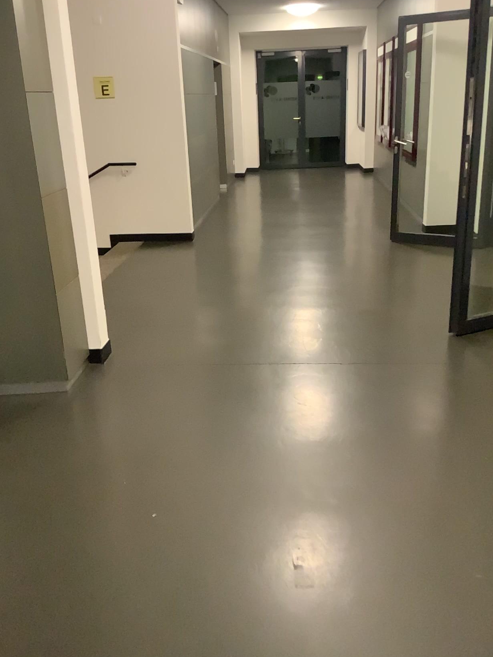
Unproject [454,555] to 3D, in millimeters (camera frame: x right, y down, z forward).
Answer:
(715, 779, 2214)

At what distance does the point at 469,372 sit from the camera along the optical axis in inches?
141

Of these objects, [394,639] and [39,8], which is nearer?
[394,639]

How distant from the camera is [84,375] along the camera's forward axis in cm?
377

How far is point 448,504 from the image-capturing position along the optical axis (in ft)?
8.13

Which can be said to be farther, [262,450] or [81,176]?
[81,176]

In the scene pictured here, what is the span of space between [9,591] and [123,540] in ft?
1.35

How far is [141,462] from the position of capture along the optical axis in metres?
2.85

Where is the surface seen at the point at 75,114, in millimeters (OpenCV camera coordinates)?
(-956, -1203, 3537)

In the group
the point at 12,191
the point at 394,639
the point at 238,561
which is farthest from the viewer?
the point at 12,191

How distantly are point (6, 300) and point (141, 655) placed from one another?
210 centimetres

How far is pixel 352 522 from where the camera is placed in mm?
2398

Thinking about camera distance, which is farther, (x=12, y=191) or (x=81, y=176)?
(x=81, y=176)

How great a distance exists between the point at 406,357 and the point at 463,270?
76 centimetres

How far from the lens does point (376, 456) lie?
282 cm

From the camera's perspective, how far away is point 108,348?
13.5 feet

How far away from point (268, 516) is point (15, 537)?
0.94 metres

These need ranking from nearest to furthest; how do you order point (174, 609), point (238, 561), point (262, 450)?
point (174, 609) → point (238, 561) → point (262, 450)

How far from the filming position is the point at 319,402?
3.32m

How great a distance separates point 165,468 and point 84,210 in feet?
5.54

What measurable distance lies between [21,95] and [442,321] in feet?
9.67

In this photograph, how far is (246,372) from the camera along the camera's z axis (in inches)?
146

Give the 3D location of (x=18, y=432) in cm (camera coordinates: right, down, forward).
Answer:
(-112, 51, 317)
